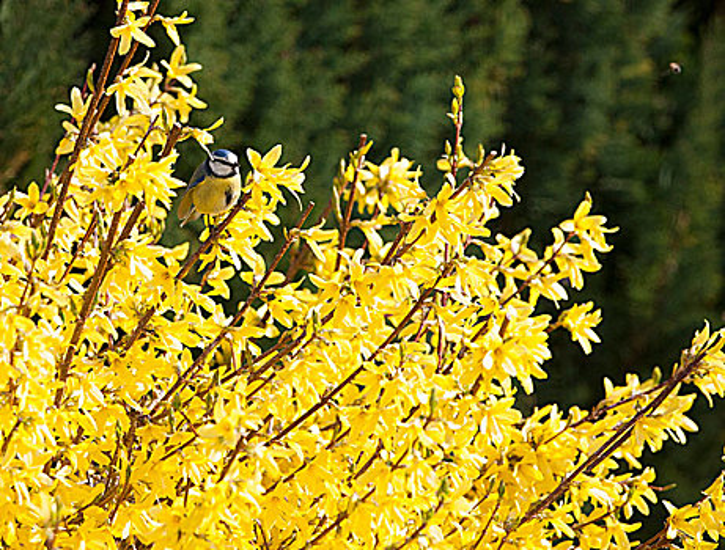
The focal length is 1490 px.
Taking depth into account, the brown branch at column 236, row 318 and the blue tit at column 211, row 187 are 14 cm apart.
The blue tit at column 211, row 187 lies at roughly 158 cm from the camera.
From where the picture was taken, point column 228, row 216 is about 158 cm away.
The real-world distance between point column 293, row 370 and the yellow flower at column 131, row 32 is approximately 38 cm.
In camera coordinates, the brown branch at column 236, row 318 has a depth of 161 cm.
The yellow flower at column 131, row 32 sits 150 cm from the camera.
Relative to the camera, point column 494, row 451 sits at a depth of 166 cm.
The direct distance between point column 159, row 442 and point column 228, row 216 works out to 25 cm.
